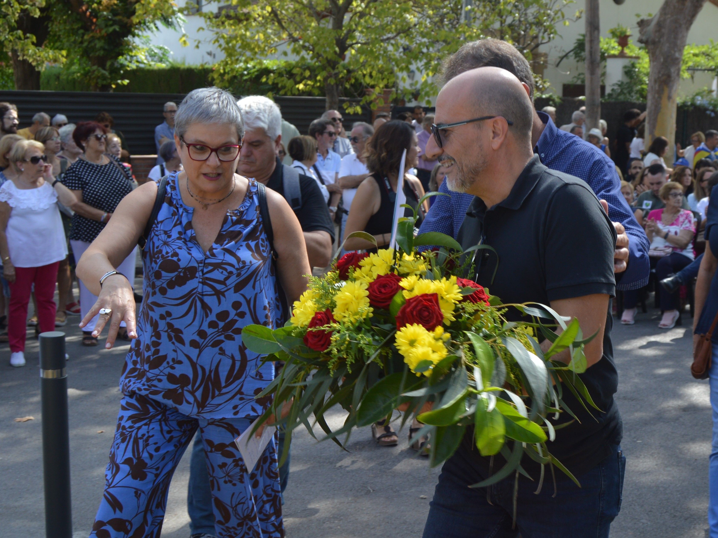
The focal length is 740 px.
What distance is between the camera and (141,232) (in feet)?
9.06

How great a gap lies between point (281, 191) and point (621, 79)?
27.2m

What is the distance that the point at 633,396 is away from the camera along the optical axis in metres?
6.24

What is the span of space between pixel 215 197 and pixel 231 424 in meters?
0.86

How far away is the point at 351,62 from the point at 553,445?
1286 centimetres

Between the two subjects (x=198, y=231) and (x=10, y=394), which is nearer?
(x=198, y=231)

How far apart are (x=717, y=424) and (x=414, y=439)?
262 cm

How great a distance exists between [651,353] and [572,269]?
6.18 meters

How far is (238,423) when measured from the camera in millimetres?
2766

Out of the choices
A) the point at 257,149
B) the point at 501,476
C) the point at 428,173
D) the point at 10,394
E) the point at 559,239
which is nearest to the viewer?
the point at 501,476

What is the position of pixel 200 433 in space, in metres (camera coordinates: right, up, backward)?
(-0.61, -0.63, -2.84)

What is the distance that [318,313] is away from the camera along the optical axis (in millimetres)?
1913

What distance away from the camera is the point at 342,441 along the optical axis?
17.7 ft

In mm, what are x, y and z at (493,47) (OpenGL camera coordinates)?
(504, 834, -2767)

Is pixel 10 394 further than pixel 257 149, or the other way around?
pixel 10 394

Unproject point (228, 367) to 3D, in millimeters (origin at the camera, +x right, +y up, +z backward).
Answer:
(-486, -365, -2761)

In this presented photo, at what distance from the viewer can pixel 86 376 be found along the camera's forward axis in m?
6.79

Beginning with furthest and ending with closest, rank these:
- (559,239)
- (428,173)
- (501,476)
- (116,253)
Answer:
(428,173)
(116,253)
(559,239)
(501,476)

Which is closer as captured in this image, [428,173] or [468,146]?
[468,146]

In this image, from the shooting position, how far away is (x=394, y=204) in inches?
206

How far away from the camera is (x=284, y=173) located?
3734mm

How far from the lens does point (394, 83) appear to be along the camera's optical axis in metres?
16.7

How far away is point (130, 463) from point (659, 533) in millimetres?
2854
